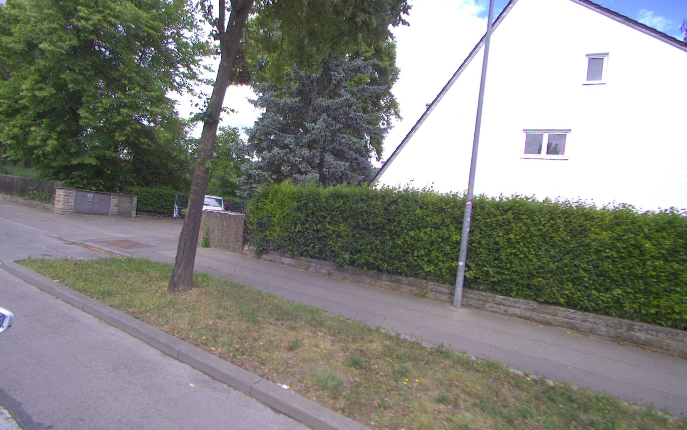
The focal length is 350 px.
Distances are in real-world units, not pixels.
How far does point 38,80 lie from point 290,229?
1548 cm

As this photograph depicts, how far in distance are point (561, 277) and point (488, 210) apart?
1.67 meters

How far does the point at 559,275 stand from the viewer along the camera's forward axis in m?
6.03

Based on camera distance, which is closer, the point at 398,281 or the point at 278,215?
the point at 398,281

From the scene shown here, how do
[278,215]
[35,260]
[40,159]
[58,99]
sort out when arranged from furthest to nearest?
[40,159] > [58,99] > [278,215] > [35,260]

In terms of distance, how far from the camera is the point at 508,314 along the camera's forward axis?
6.39 meters

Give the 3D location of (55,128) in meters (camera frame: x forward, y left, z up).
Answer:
(16.75, 13.72, 4.36)

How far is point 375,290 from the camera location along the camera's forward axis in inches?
296

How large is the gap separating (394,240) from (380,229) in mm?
403

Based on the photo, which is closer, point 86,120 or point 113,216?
point 86,120

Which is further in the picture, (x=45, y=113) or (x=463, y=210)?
(x=45, y=113)

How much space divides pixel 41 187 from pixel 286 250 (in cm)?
1692

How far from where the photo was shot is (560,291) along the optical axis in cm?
603

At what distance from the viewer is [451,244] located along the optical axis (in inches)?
275

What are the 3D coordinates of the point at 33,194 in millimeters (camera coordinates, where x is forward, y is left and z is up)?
(18749, 16563, 1554)

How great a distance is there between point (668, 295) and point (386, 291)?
4.55 meters

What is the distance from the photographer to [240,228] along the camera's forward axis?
10.1m

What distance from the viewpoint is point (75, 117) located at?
1843cm

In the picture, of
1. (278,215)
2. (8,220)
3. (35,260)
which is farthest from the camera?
(8,220)

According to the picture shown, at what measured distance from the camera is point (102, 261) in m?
7.40

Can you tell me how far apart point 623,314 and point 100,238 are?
13.3 meters

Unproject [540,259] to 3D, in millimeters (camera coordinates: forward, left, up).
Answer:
(6195, -3433, -591)

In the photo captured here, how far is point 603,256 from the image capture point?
226 inches
